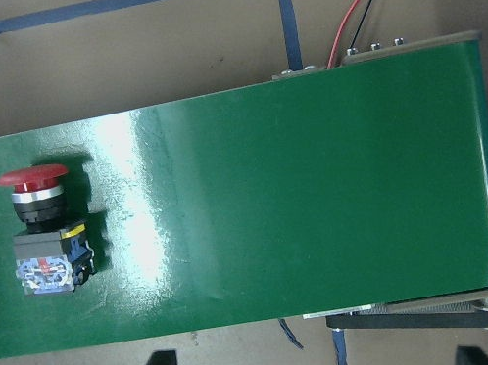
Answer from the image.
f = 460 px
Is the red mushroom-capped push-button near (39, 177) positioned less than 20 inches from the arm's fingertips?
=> yes
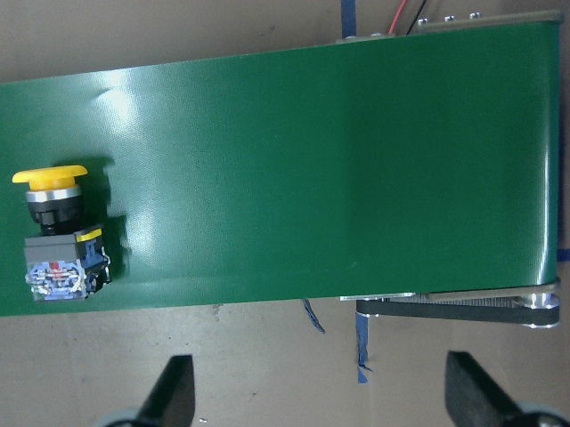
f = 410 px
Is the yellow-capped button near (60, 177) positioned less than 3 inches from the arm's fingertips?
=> no
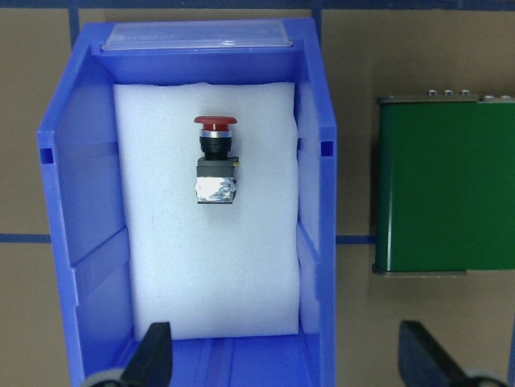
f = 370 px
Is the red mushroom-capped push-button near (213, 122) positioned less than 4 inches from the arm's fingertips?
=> no
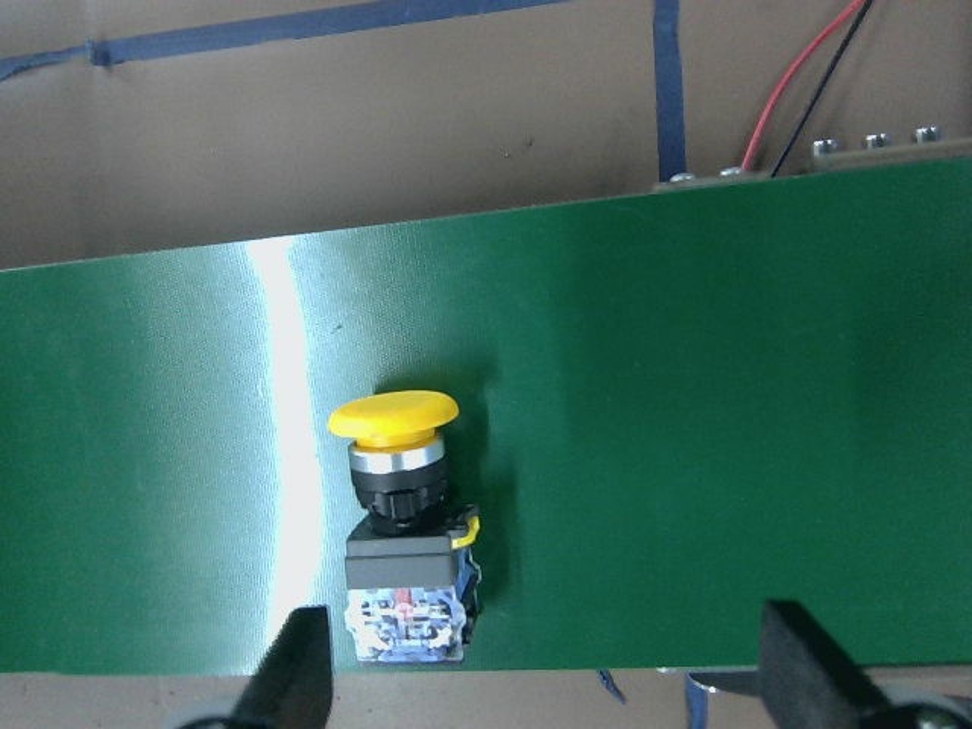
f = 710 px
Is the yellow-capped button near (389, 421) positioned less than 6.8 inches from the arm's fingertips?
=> yes
